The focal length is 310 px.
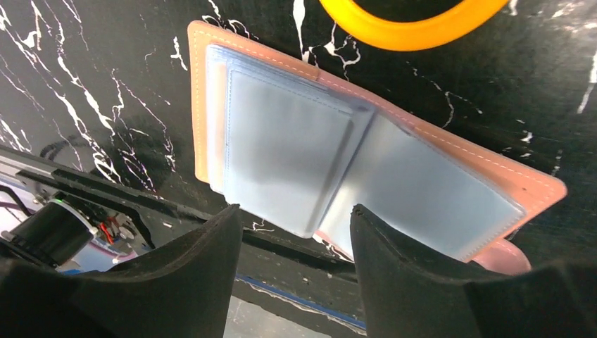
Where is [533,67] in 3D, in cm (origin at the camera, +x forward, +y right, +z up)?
(9.3, 7.2, 3.2)

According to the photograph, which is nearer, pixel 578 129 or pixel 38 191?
pixel 578 129

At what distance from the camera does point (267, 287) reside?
297 mm

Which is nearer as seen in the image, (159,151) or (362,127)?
(362,127)

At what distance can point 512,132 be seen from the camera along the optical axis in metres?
0.108

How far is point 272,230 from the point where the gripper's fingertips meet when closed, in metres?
0.077

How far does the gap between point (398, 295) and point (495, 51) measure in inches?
3.14

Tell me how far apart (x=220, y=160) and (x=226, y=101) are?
0.141 feet

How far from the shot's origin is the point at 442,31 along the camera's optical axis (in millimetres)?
78

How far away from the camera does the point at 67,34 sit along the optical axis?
0.556ft

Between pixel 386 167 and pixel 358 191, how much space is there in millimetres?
21

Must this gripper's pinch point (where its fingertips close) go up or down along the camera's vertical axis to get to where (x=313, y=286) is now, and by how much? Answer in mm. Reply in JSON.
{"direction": "down", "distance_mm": 77}

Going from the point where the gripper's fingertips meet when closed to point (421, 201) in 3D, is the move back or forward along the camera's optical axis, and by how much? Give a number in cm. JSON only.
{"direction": "back", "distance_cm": 1.9}

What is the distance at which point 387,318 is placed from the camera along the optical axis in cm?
8.8

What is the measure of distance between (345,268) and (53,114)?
0.846 feet

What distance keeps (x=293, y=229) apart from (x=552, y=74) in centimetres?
13.4

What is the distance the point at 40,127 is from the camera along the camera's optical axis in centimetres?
26.5

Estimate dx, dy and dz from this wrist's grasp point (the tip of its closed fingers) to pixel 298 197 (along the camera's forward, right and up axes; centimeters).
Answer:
(1.1, 0.2, 0.6)

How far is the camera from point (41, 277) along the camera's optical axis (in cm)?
3.8

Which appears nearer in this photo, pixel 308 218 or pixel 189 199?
pixel 308 218

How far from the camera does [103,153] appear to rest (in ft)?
0.817

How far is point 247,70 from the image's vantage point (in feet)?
0.393

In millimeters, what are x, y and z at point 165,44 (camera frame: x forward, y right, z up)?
(146, -65, 62)

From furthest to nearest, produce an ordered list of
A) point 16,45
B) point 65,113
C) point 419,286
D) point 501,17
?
point 65,113, point 16,45, point 501,17, point 419,286

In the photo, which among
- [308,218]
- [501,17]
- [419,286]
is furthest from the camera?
[308,218]

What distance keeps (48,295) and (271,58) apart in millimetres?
108

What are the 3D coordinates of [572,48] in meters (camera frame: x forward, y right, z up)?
(0.086, 0.078, 0.035)
